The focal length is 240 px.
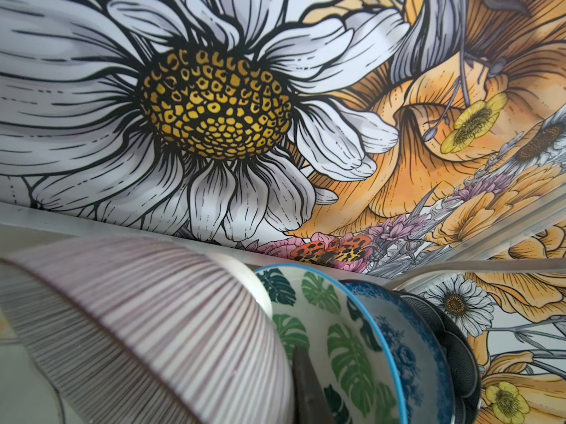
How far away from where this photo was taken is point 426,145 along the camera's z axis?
0.257m

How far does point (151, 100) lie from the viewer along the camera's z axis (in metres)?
0.157

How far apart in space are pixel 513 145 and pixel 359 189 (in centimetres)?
20.2

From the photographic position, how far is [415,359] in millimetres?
156

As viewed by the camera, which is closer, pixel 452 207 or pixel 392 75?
pixel 392 75

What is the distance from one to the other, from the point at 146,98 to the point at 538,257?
653 mm

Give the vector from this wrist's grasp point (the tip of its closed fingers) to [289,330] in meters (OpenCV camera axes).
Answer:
(0.006, 0.023, 0.072)

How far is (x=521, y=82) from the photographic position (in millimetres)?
231

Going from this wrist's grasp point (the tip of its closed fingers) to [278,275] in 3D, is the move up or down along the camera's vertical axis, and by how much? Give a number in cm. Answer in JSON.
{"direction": "up", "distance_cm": 1.9}

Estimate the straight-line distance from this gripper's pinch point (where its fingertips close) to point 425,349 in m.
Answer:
0.114

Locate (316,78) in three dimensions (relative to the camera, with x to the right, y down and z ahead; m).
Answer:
(0.024, -0.089, 0.176)

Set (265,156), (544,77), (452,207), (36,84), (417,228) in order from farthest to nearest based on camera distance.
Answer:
(417,228) → (452,207) → (544,77) → (265,156) → (36,84)

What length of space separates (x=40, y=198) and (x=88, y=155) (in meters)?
0.060

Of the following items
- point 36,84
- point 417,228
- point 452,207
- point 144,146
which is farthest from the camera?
point 417,228

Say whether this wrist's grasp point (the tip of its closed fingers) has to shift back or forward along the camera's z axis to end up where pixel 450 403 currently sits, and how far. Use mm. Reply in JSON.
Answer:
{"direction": "forward", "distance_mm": 38}

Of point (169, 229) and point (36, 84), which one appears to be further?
point (169, 229)

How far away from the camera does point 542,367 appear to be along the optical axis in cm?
40.2

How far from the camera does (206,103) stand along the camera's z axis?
0.168 metres

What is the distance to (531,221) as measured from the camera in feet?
1.457

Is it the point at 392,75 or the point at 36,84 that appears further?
the point at 392,75

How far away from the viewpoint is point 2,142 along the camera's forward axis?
15.3cm

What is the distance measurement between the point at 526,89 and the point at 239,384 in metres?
0.342

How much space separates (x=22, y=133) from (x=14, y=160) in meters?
0.025

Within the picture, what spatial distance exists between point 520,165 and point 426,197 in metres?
0.140

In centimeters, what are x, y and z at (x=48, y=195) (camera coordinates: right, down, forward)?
(-18.4, -1.2, 18.6)

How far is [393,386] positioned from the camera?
9.0 centimetres

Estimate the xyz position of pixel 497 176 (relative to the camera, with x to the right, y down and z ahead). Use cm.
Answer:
(30.5, -4.7, 34.2)
